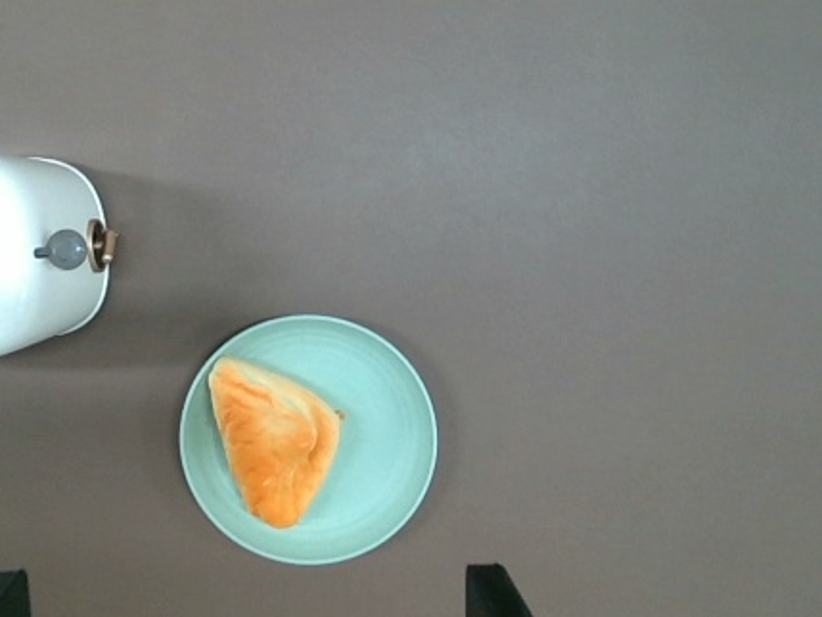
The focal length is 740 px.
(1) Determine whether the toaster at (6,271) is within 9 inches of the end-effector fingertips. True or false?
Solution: False
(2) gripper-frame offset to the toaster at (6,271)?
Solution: 6.3 inches to the left, 1.5 inches up and 10.8 inches forward
